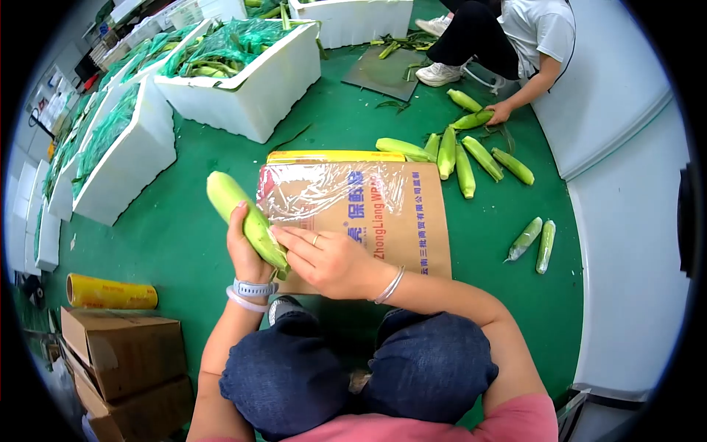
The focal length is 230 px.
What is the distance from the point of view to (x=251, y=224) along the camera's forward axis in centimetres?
27.9

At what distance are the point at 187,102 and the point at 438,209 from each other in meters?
1.001

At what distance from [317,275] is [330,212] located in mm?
254

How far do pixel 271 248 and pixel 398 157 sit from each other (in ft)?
1.676

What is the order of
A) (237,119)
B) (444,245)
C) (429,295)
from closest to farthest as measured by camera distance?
1. (429,295)
2. (444,245)
3. (237,119)

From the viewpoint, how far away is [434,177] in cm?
50.8

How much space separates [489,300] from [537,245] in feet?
2.251

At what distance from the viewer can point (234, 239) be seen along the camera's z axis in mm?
266

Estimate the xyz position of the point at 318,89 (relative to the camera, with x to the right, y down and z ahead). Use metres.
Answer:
(-0.140, -0.564, 0.850)

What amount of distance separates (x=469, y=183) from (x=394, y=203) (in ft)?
1.237

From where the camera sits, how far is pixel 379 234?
47.1 cm

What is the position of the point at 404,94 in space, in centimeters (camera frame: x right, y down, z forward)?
(23.0, -54.2, 84.3)

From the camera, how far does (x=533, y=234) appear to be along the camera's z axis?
63.7 centimetres

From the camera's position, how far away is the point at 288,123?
2.631 feet

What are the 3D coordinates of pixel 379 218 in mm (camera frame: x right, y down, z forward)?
(60, -6, 481)

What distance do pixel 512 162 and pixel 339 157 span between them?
2.310ft

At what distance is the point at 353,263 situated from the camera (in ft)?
0.821

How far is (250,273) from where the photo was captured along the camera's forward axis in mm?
268

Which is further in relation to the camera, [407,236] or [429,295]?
[407,236]

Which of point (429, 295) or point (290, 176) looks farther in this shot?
point (290, 176)

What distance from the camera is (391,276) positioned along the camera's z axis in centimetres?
27.0

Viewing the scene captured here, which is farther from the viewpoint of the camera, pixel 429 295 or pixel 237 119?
pixel 237 119

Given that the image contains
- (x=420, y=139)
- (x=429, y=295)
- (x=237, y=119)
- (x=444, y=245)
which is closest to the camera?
(x=429, y=295)
